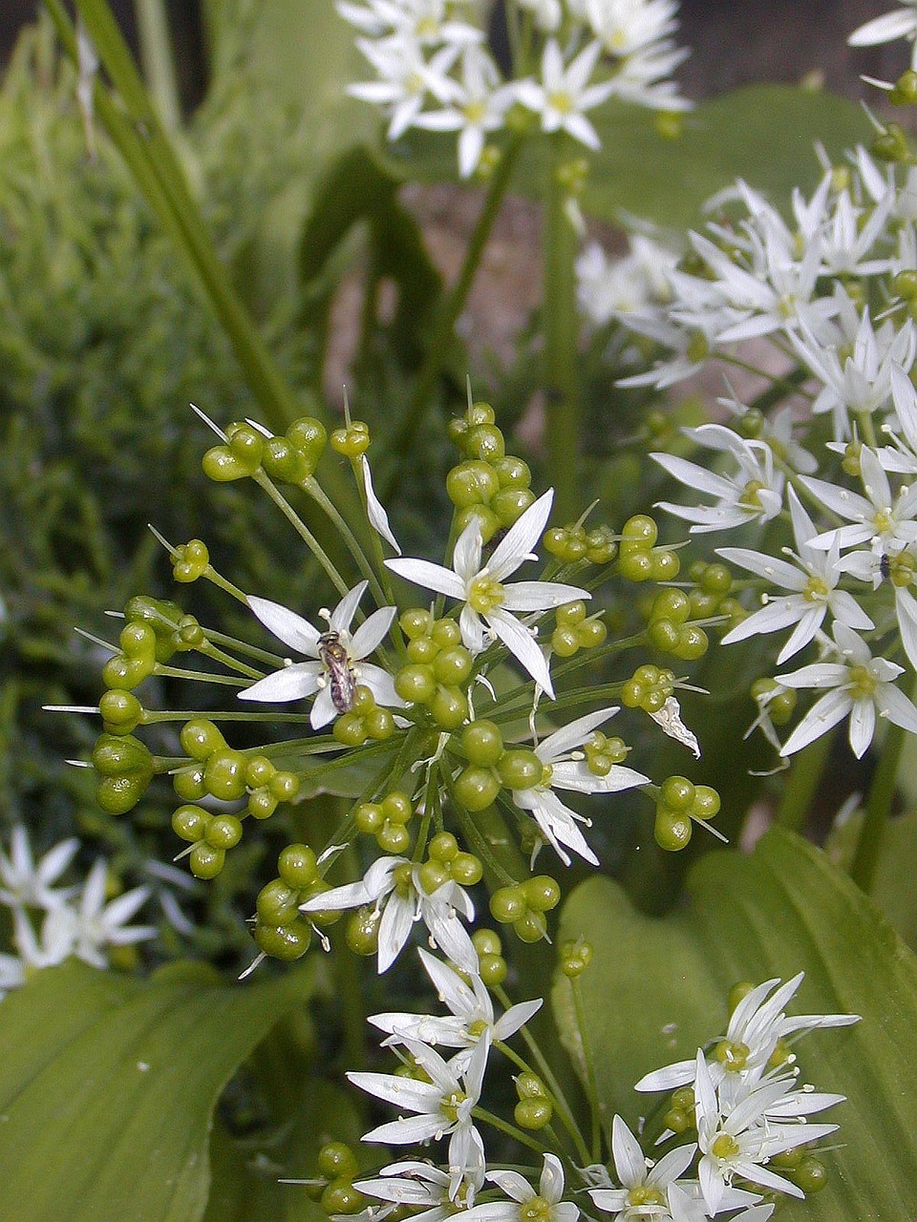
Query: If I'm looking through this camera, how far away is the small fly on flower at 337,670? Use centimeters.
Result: 13.6
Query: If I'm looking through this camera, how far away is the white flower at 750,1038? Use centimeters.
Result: 14.2
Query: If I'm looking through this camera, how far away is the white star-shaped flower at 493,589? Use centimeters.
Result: 14.1
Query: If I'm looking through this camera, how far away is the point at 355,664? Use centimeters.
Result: 13.8
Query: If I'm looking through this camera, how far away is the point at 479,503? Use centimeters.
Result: 14.1
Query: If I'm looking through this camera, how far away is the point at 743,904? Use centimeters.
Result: 16.9
